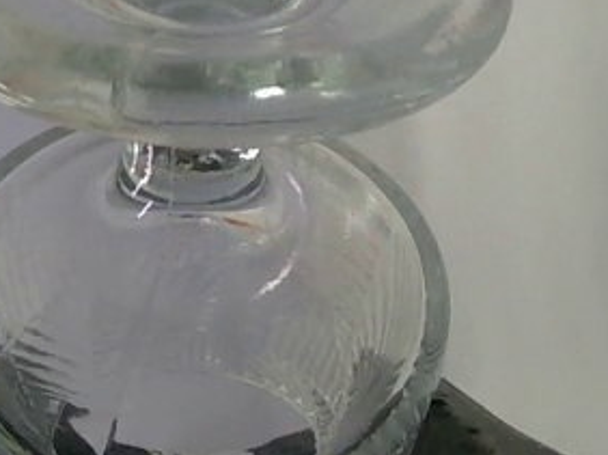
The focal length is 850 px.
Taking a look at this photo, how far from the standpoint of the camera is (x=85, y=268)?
0.337 feet

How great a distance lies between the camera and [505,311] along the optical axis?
0.497 meters

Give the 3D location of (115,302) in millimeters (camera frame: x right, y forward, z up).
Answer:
(-23, 102, -9)

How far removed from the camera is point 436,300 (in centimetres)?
11.2

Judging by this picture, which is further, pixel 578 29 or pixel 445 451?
pixel 578 29

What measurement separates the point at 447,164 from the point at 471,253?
0.059 meters

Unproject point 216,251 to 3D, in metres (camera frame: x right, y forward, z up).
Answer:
(-0.011, 0.106, -0.003)

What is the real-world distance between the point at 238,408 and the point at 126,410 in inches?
0.53

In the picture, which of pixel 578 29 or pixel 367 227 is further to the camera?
pixel 578 29

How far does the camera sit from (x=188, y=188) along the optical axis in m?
0.104

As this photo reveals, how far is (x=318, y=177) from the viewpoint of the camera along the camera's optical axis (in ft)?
0.367

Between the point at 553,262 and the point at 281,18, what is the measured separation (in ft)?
1.203

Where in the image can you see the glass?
(182, 382)

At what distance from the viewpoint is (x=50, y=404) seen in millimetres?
97

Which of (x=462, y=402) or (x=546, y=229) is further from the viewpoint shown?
(x=546, y=229)

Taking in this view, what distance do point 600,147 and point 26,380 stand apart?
0.312 metres

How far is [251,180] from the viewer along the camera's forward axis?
0.348 ft

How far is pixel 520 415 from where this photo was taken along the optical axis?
0.502 metres
